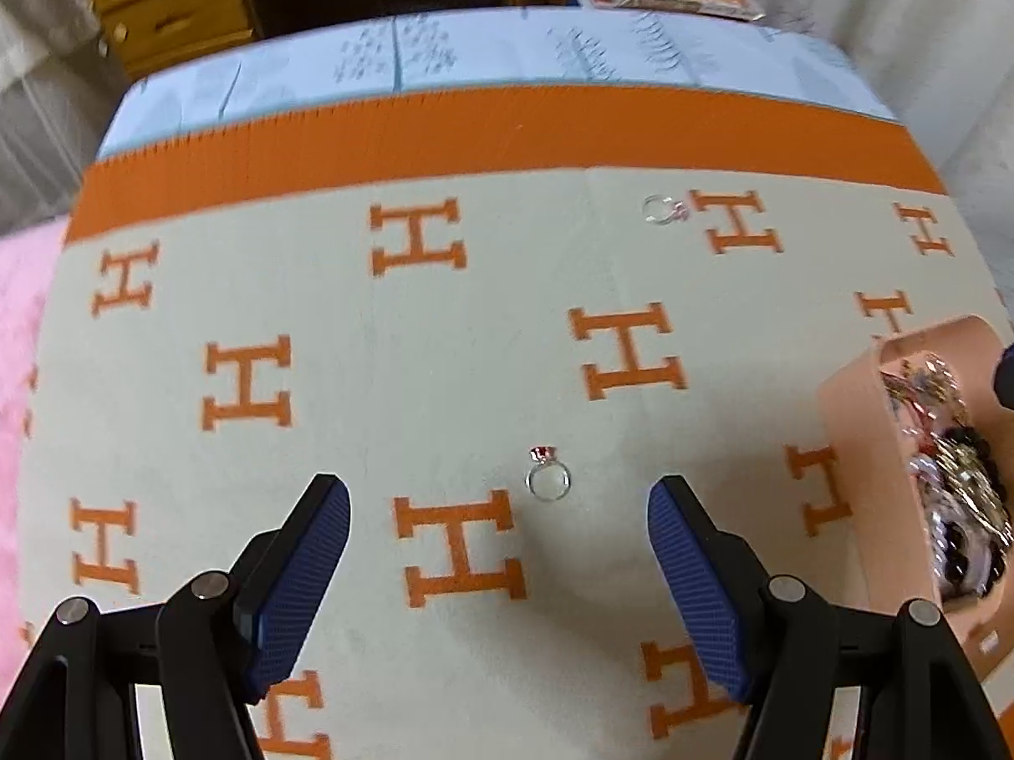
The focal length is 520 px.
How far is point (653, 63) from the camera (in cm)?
31.5
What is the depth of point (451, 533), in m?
0.192
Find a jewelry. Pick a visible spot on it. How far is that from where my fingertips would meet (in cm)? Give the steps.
Where the fingertips would meet: at (491, 487), depth ≈ 13.1 cm
Jewelry: at (548, 478), depth ≈ 20.1 cm
Ahead = object depth - fingertip depth = 20.1 - 13.1 = 7.0 cm
Right of the fingertips ≈ 2.3 cm
Down from the fingertips ≈ 1.5 cm
Distance = √(ahead² + right² + down²) = √(7.0² + 2.3² + 1.5²) = 7.5 cm
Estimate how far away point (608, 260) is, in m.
0.242
